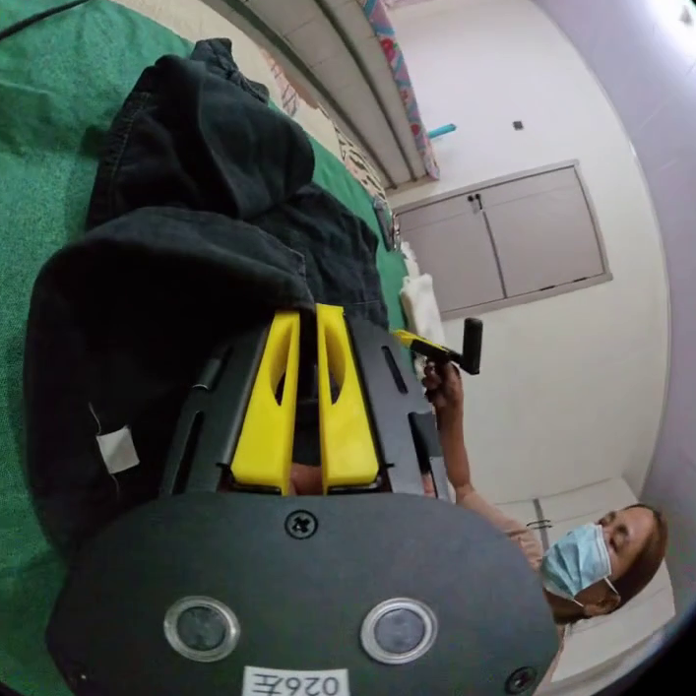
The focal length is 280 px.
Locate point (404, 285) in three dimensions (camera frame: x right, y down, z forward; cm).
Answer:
(19.9, -21.3, 94.8)

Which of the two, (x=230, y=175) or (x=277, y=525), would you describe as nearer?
(x=277, y=525)

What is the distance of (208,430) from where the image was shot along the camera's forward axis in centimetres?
6.9

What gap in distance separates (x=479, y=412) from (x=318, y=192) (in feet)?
9.131

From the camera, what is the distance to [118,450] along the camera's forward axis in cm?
11.2

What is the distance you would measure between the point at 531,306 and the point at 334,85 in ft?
7.826

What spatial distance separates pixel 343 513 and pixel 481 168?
3.028m

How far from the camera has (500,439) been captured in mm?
2562

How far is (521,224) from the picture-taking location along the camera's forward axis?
2186mm

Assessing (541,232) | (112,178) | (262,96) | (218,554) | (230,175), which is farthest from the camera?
(541,232)

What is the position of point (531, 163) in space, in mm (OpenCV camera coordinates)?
(1837, -1664, 1978)

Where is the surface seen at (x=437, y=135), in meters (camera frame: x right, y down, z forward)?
(0.932, -1.978, 2.099)

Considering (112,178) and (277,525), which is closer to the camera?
(277,525)

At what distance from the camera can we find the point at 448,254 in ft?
8.243

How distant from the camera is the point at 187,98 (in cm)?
10.8

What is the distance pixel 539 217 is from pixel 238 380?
299.3cm

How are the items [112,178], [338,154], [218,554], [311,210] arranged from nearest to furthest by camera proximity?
[218,554]
[112,178]
[311,210]
[338,154]

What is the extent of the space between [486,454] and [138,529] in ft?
10.458

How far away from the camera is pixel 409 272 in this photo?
1.133m

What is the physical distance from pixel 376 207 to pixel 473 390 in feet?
7.618

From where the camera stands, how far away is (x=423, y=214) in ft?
8.177

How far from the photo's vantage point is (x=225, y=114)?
0.136m

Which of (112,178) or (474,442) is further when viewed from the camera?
(474,442)
